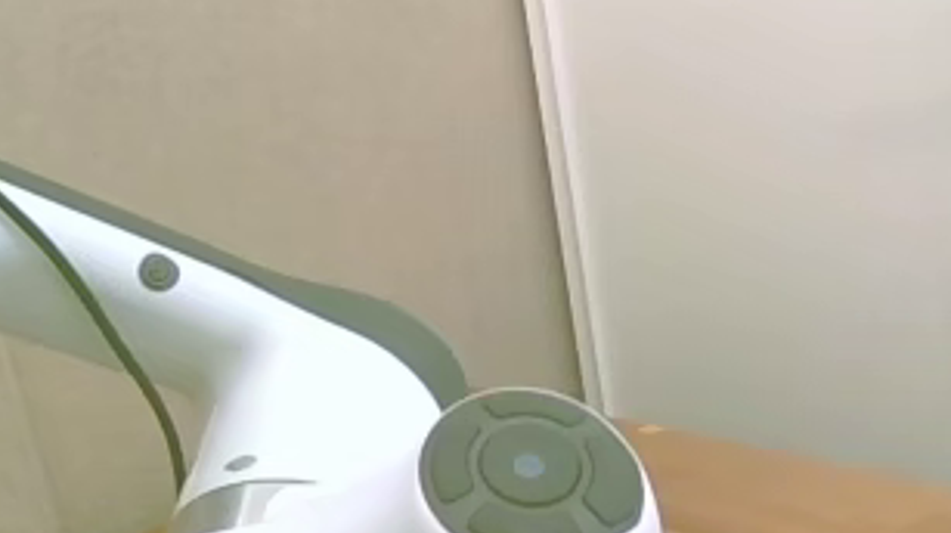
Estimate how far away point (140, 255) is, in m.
0.430
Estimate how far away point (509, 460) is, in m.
0.377
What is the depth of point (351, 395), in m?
0.442
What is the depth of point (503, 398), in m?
0.397
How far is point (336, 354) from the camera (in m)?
0.453
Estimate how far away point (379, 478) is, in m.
0.384
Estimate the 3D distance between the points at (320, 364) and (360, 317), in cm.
2.8
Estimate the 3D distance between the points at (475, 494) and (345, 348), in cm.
11.5
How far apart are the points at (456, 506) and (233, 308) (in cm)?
14.0
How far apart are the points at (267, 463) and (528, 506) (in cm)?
10.6
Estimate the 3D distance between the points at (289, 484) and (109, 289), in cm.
9.6
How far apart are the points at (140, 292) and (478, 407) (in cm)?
13.5
